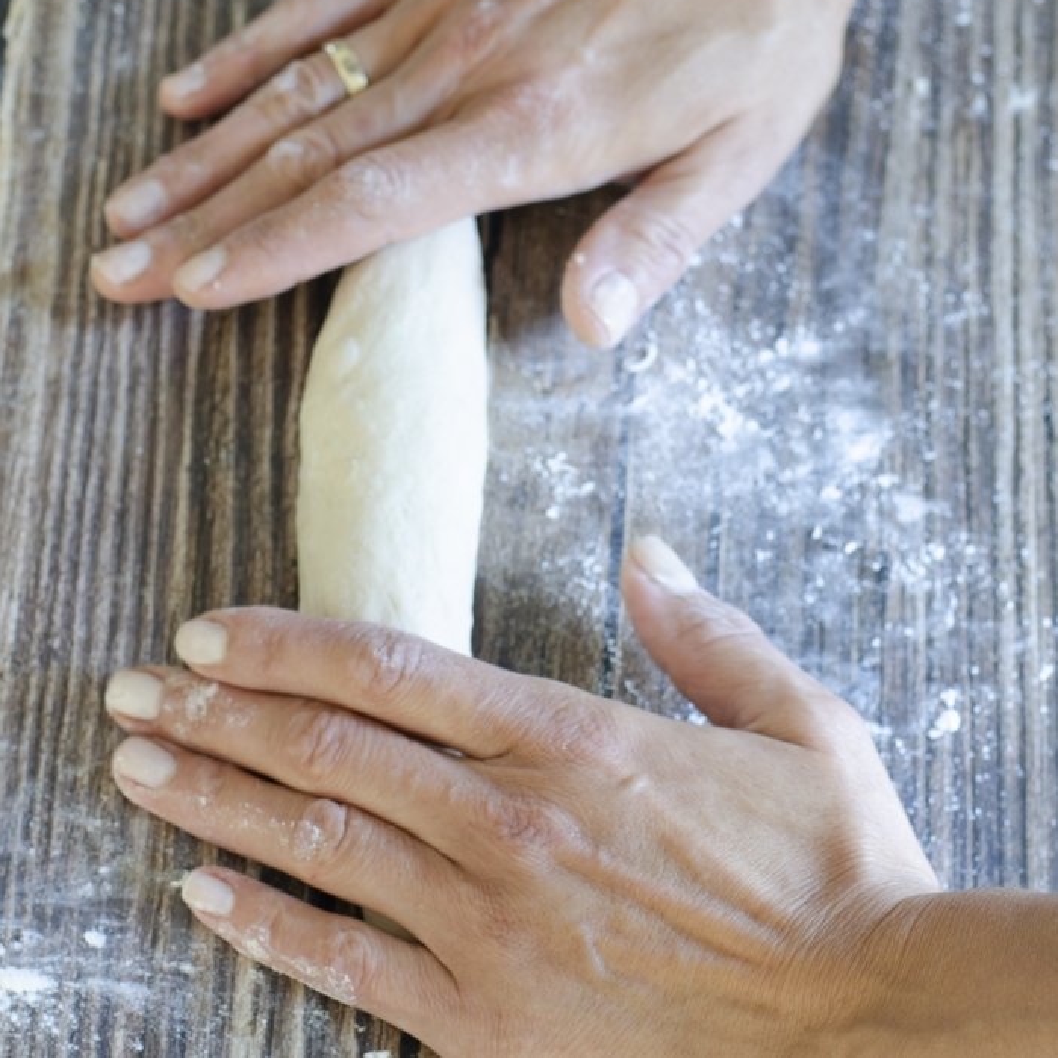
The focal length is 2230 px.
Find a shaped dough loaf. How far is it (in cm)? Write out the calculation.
Pixel: (395, 441)
Endpoints: (382, 622), (413, 241)
Span in the image = √((413 - 382)² + (622 - 241)²) = 382 px
Real span ≈ 8.6 cm
Distance = focal length × real span / span in the image = 2230 × 8.6 / 382 = 50.2 cm
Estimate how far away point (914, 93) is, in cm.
56.2
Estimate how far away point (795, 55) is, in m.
0.53
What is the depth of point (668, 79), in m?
0.51
